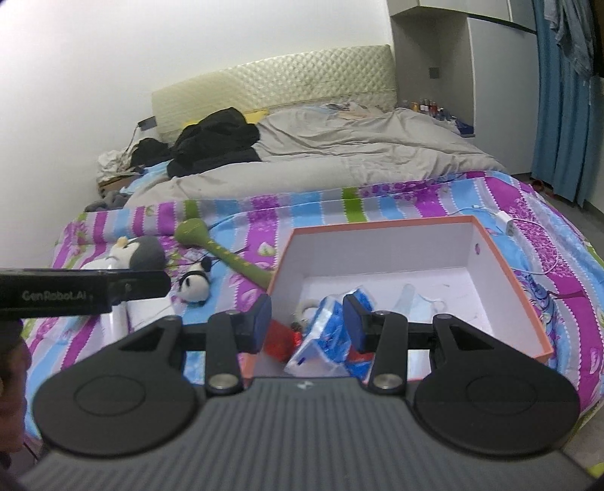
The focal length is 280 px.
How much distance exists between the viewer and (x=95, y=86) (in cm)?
150.7

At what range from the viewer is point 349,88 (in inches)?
69.73

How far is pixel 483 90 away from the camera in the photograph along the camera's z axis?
141.2 centimetres

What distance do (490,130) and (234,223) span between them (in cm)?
184.0

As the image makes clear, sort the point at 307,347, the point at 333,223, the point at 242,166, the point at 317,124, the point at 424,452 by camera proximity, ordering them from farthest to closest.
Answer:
1. the point at 317,124
2. the point at 242,166
3. the point at 333,223
4. the point at 307,347
5. the point at 424,452

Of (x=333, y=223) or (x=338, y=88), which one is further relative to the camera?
(x=338, y=88)

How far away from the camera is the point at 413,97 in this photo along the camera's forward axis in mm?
1841

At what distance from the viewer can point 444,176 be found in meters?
0.77

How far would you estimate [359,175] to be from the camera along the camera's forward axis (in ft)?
2.56

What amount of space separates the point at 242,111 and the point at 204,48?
613 millimetres

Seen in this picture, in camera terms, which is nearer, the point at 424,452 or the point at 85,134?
the point at 424,452

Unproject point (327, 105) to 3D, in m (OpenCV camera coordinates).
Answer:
(0.106, -0.639, 1.282)

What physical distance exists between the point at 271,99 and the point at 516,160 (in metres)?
1.95

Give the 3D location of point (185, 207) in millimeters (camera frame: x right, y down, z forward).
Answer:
(-370, -87, 801)

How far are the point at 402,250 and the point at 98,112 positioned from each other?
2323 millimetres

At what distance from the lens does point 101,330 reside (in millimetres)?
487

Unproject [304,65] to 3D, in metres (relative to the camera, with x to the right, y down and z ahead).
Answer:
(-0.010, -1.182, 1.696)

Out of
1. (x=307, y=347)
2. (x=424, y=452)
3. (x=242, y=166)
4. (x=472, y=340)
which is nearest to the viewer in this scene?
(x=424, y=452)

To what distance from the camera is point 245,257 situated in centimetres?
63.1

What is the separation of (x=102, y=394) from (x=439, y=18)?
2290mm

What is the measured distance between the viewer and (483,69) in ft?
4.36

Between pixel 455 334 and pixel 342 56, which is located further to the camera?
pixel 342 56

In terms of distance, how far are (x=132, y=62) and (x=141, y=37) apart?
0.21 meters
